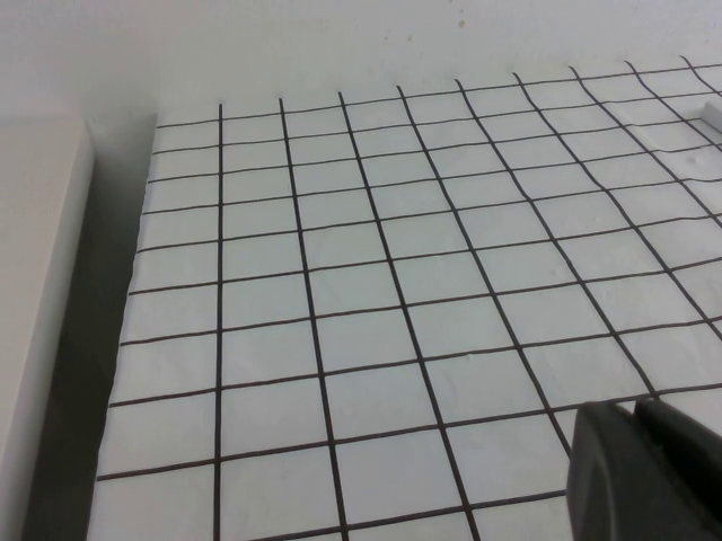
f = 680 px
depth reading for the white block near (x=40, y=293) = 16 inches.
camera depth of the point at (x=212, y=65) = 22 inches.
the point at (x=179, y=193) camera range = 18 inches.
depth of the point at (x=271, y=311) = 15 inches.
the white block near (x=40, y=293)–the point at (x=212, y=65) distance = 10 inches.
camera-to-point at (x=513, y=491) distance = 11 inches.
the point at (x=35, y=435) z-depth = 13 inches.
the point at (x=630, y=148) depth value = 19 inches.
